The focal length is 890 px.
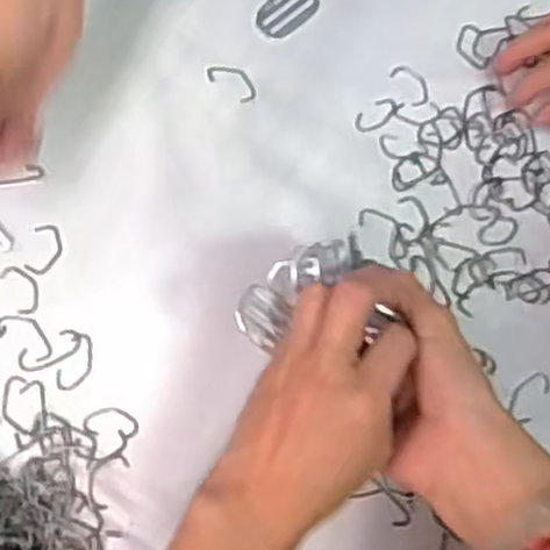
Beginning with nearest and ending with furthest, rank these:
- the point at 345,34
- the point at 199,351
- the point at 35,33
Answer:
1. the point at 35,33
2. the point at 199,351
3. the point at 345,34

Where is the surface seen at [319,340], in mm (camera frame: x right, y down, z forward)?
(21, 30, 421)

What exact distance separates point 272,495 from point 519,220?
27.3cm

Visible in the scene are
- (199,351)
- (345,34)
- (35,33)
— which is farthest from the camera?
(345,34)

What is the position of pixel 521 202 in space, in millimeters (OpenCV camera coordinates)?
(162, -48, 590)

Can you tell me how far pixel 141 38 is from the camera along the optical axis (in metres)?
0.592

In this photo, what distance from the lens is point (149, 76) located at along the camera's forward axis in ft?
1.929

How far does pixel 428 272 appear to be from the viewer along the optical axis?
0.575 m

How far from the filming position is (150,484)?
53.3 centimetres

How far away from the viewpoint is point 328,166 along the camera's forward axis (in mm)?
587

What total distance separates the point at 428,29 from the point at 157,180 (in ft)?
0.716

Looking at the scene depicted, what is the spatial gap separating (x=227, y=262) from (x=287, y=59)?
14.8 centimetres

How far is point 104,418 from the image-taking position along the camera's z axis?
0.543 metres

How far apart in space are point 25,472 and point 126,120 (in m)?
0.231

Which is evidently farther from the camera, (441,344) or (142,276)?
(142,276)

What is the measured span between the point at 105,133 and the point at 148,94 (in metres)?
0.039

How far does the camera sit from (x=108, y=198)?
0.571 meters

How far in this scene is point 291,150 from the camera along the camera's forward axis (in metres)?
0.588

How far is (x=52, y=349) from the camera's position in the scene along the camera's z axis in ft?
1.808

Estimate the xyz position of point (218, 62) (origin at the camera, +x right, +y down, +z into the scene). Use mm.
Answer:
(-39, -144, 592)

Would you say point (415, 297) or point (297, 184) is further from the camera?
point (297, 184)

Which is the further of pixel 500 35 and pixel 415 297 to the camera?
pixel 500 35

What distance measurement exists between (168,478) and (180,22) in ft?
0.980
